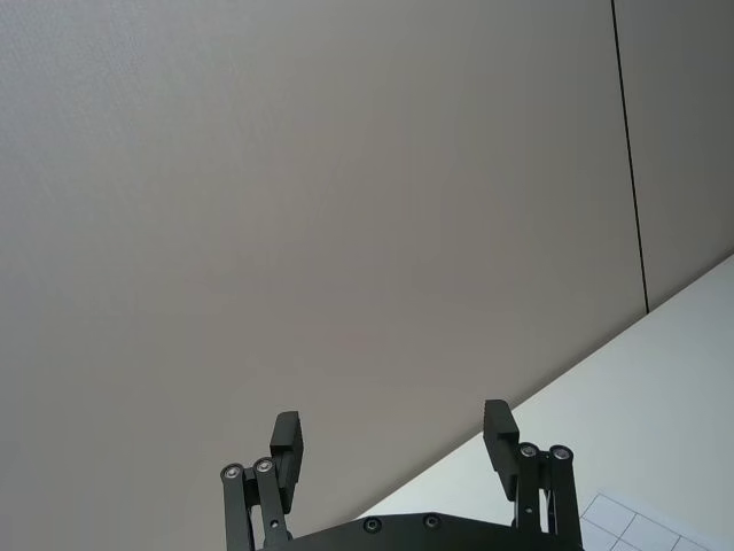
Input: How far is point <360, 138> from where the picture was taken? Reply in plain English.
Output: In camera coordinates, point <360, 138> has a depth of 33.5 centimetres.
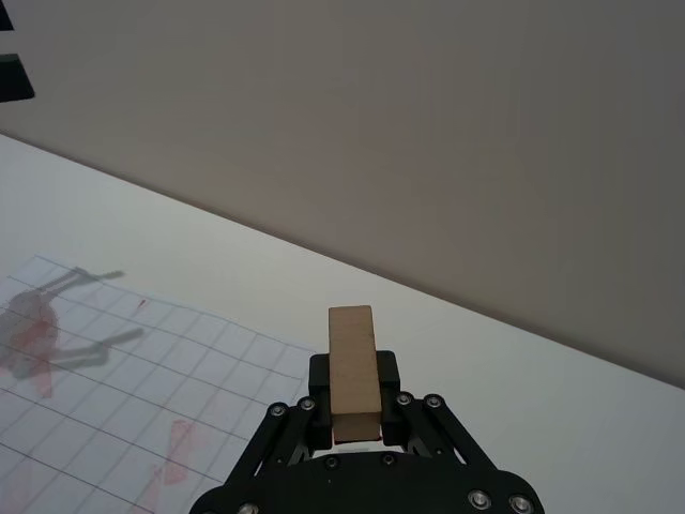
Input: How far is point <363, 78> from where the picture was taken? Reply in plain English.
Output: In camera coordinates, point <363, 78> has a depth of 32.0 centimetres.
